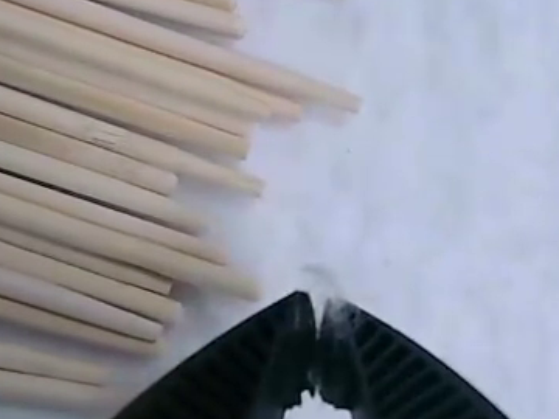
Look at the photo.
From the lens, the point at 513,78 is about 18.4 cm away.
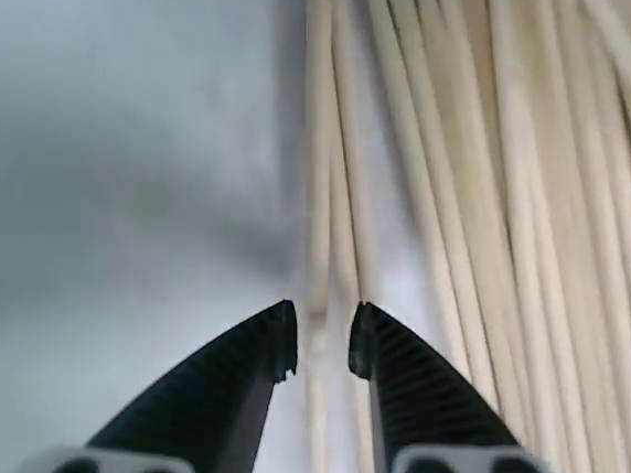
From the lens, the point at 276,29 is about 12.0 cm away.
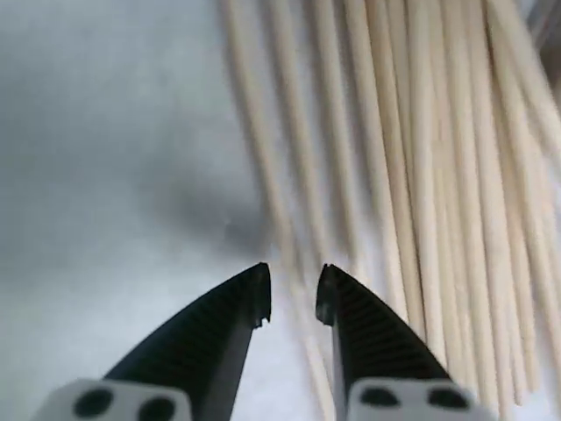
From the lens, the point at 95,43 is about 11.1 cm away.
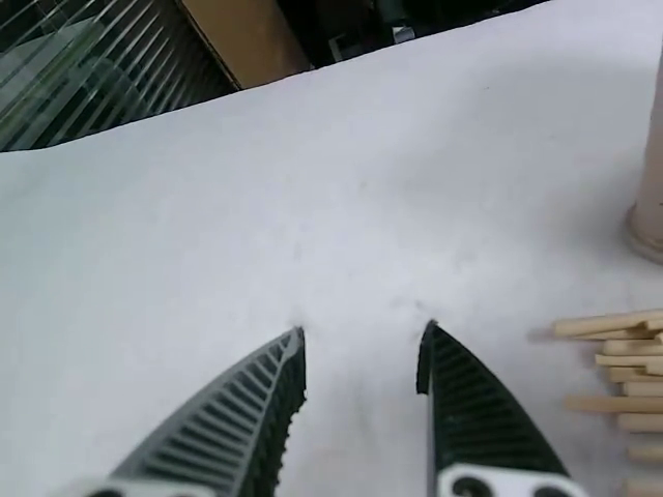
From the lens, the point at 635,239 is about 19.5 cm away.
